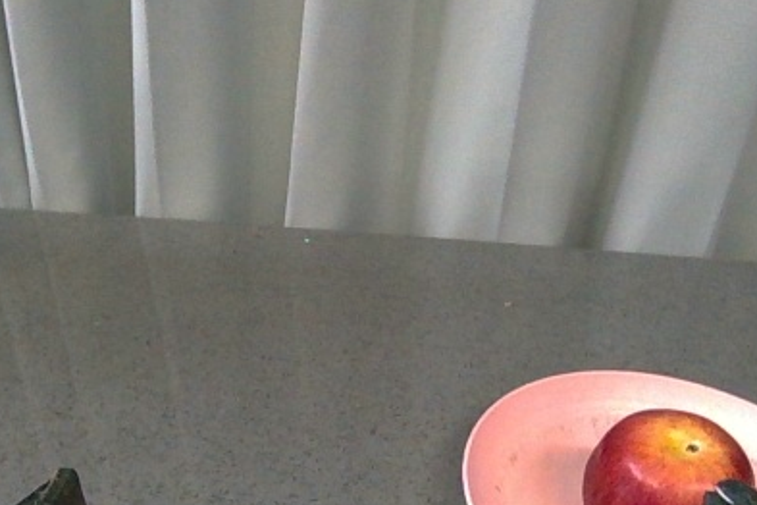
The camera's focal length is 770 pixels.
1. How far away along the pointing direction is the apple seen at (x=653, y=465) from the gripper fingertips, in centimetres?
20.6
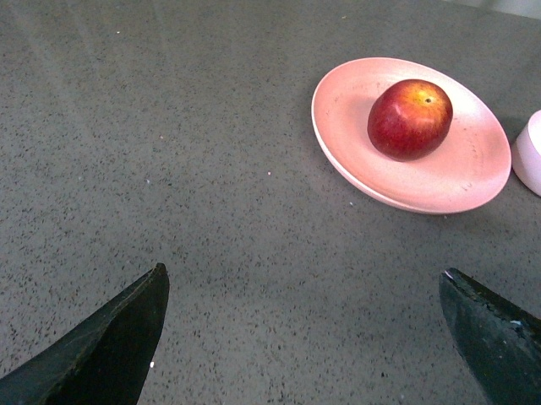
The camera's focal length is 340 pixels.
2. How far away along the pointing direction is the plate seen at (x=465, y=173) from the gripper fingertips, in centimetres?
25.9
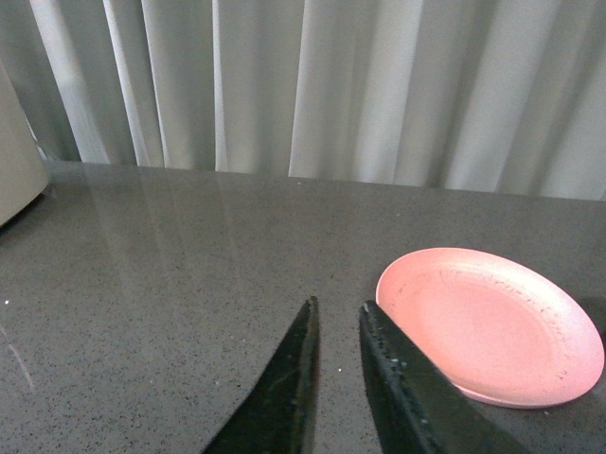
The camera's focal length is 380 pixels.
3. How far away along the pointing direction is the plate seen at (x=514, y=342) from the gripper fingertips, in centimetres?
20.4
